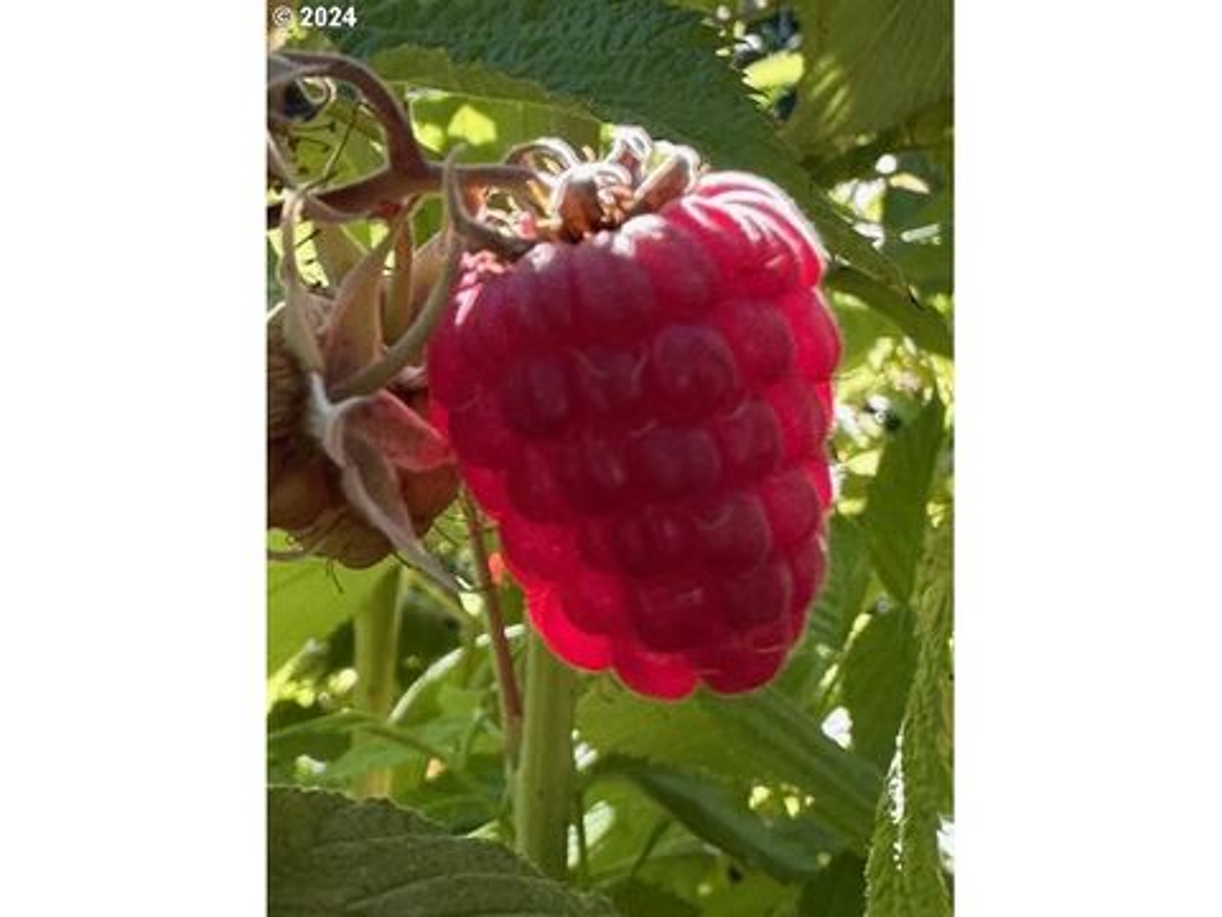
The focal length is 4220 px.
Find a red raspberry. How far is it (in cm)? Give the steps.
Position in the image: (655, 434)
Endpoints: (640, 220), (670, 694)
Span in pixels = sqrt((670 - 640)^2 + (694 - 220)^2) = 475 px
True span ≈ 2.4 cm
Distance = focal length * true span / span in pixels = 4220 * 2.4 / 475 = 21.3 cm
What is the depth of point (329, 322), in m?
0.21
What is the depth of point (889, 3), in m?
0.24
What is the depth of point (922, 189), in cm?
26.3
